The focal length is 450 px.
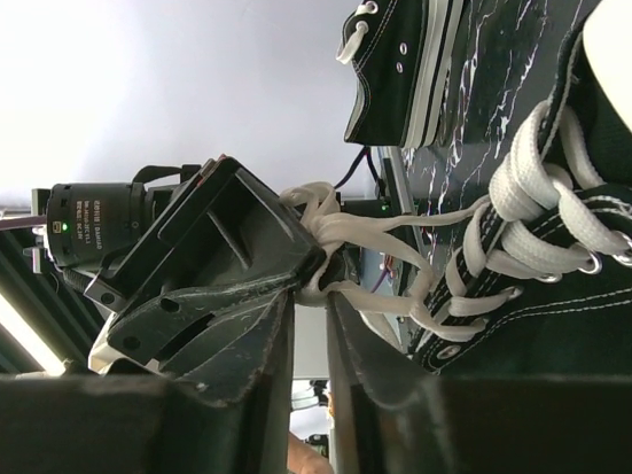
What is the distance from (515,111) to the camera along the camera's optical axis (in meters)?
0.235

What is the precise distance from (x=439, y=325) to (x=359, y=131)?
0.971 ft

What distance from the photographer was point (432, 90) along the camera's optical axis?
0.361 m

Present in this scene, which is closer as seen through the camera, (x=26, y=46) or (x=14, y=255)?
(x=26, y=46)

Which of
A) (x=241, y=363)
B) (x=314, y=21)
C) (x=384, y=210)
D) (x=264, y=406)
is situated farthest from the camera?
(x=314, y=21)

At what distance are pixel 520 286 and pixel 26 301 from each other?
3145mm

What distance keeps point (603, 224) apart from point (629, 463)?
0.085 metres

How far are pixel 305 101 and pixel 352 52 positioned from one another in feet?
1.535

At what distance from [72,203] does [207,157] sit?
641 mm

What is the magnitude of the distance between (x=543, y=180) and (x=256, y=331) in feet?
0.256

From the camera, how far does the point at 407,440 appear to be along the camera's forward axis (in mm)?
40

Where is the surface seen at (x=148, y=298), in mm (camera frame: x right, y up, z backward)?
(-76, -28, -203)

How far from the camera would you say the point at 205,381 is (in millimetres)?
73

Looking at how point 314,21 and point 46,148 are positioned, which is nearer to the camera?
point 314,21

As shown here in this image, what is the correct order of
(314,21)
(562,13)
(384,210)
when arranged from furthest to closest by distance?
(314,21)
(384,210)
(562,13)

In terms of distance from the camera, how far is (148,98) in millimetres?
783

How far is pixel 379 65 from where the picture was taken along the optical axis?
0.358 meters

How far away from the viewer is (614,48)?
0.301 ft

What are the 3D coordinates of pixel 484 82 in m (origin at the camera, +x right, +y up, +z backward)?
(0.104, 0.096, -0.277)

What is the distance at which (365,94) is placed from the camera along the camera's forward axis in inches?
15.04

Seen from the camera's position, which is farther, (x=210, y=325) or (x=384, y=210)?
(x=384, y=210)

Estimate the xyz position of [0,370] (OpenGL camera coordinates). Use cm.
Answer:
(-180.1, -76.1, -252.2)

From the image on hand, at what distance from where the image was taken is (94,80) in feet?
2.482
